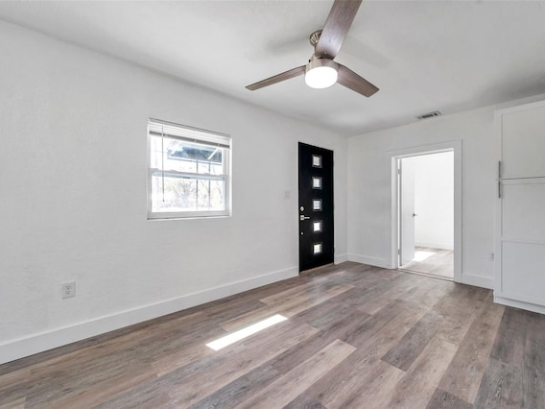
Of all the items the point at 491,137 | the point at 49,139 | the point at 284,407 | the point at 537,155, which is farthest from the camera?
the point at 491,137

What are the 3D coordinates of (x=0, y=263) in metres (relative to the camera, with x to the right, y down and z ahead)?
(-2.01, 0.44, 1.91)

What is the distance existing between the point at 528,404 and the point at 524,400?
0.03 meters

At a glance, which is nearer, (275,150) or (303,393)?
(303,393)

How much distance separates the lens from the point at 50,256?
6.85 ft

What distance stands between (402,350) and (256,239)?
83.0 inches

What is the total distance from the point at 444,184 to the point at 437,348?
5.56 m

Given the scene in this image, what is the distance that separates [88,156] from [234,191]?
1.52 meters

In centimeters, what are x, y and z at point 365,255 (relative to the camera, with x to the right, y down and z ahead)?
(181, 100, 470)

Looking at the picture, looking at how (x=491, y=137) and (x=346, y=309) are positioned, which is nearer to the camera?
(x=346, y=309)

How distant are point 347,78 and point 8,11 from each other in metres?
2.50

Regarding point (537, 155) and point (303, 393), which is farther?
point (537, 155)

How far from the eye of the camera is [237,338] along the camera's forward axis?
7.19 feet

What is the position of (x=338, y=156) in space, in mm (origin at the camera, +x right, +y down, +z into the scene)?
(1295, -945, 4751)

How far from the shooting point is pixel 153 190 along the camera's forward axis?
106 inches

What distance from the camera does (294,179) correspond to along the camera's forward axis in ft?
13.0

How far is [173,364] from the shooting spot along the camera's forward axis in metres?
1.87

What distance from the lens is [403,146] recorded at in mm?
4125

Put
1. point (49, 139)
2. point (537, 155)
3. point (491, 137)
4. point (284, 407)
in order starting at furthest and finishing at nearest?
point (491, 137)
point (537, 155)
point (49, 139)
point (284, 407)

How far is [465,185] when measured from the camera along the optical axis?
3.48 m

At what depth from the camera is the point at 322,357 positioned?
1.89m

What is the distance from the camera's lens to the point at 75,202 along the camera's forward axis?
2.19 meters

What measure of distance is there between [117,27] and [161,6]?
0.49m
